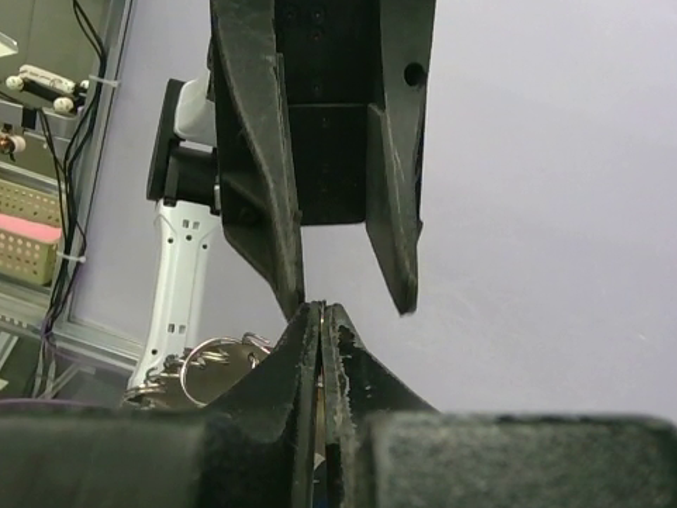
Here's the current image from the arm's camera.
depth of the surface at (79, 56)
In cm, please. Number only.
219.9
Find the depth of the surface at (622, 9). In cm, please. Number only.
68.4
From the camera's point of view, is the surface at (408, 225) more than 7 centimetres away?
yes
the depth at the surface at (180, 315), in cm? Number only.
52.6
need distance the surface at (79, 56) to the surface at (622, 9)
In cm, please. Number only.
213.1
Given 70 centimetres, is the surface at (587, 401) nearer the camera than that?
no
